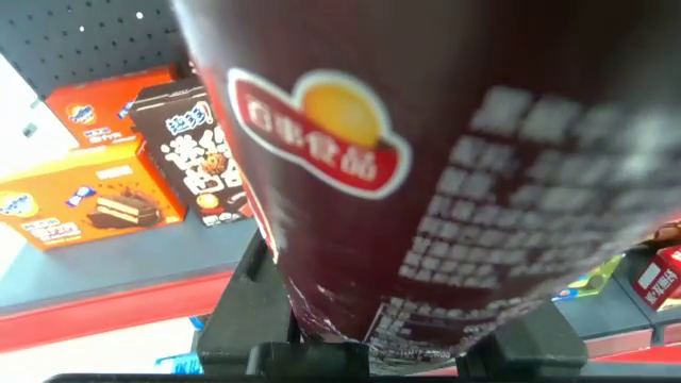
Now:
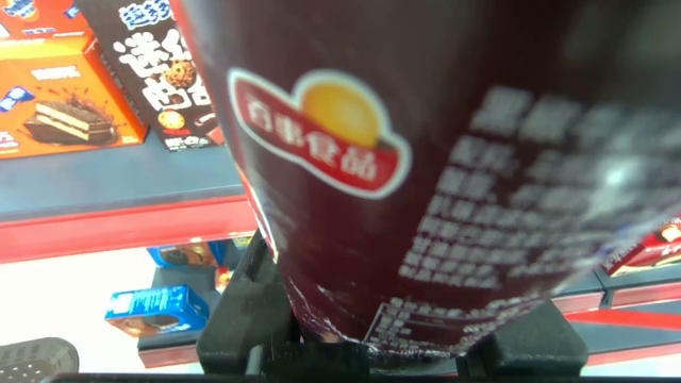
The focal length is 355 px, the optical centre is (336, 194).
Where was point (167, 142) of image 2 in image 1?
[204, 219]
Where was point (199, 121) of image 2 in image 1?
[231, 200]
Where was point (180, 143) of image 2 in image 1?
[215, 219]
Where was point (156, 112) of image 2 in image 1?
[195, 195]
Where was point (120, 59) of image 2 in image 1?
[166, 157]
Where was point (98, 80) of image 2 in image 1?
[147, 174]
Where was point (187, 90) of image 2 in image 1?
[220, 176]
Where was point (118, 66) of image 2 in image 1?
[164, 163]
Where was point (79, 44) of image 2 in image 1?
[132, 147]
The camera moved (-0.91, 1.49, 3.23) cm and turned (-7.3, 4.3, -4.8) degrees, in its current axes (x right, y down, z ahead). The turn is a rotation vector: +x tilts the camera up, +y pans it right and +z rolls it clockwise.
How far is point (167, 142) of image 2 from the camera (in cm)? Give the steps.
In image 1: (204, 219)
Lens distortion: small
Corrected for the turn = (204, 219) rotated by (7.3, -4.3, 4.8) degrees = (173, 161)
Disparity in y = 161 - 142 = 19 px
Pixels from centre = 161 - 194 = -33 px
Depth = (focal length * move down - pixels from centre * move ahead) / disparity = (355 * 1.49 - (-33) * 3.23) / 19 = (528.95 - (-106.59)) / 19 = 635.54 / 19 = 33.4 cm
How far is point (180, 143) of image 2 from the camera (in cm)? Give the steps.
In image 1: (215, 219)
Lens distortion: small
Corrected for the turn = (215, 219) rotated by (7.3, -4.3, 4.8) degrees = (184, 162)
Disparity in y = 162 - 143 = 19 px
Pixels from centre = 162 - 194 = -32 px
Depth = (focal length * move down - pixels from centre * move ahead) / disparity = (355 * 1.49 - (-32) * 3.23) / 19 = (528.95 - (-103.36)) / 19 = 632.31 / 19 = 33.3 cm
